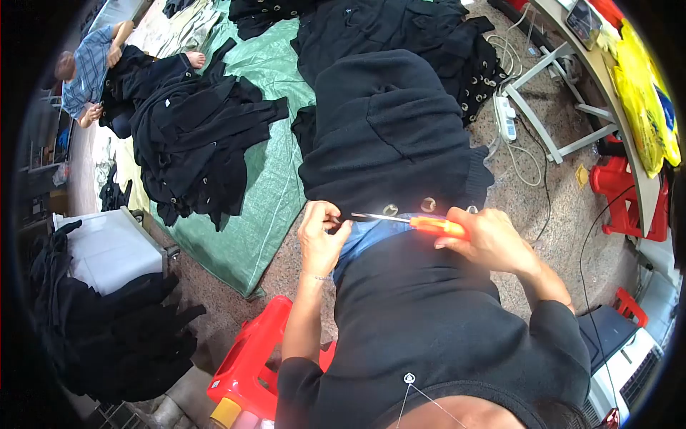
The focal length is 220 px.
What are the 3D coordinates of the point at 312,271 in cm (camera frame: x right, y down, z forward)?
(-6.5, 8.5, 34.3)

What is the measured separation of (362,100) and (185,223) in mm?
1041

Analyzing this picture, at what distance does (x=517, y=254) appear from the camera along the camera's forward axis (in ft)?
0.705

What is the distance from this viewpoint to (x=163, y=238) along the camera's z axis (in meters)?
0.927

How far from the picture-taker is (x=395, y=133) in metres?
0.316

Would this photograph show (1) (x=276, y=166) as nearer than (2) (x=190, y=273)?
Yes

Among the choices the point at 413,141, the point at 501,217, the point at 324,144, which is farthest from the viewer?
the point at 324,144

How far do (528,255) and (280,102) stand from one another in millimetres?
839

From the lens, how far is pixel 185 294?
0.963 m

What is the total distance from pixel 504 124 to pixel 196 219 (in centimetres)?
136.5

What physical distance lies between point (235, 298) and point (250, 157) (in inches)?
26.60

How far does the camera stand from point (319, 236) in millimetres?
343

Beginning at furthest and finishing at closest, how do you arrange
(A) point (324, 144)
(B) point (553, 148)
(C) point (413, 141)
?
(B) point (553, 148) > (A) point (324, 144) > (C) point (413, 141)

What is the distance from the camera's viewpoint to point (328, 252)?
35.0 cm

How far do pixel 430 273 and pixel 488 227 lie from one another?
11.4 centimetres

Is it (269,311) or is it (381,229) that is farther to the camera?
(269,311)

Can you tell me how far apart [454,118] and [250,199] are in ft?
2.529

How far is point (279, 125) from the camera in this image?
740 mm

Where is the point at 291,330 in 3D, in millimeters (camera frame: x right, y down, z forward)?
(-109, 199, 344)

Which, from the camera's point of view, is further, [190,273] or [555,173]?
[190,273]

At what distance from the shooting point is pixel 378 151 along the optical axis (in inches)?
12.93

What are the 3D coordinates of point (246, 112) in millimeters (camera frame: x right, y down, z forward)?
(-386, -381, 658)

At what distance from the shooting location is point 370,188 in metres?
0.354
